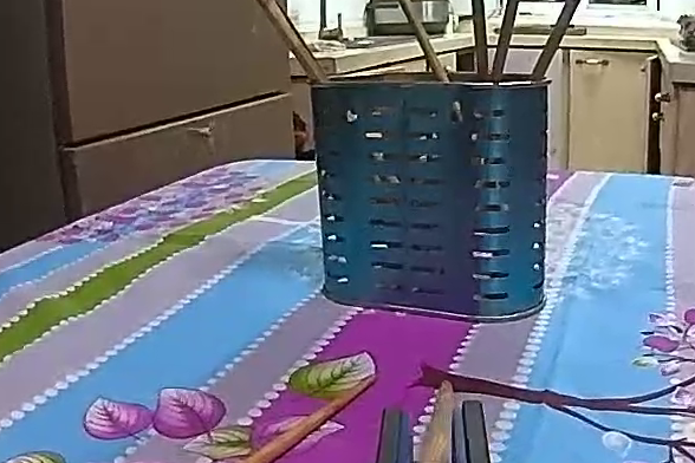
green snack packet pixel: No green snack packet in view.
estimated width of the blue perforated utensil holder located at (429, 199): 0.138 m.
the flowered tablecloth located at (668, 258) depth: 0.521 m.
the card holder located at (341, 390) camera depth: No card holder in view.
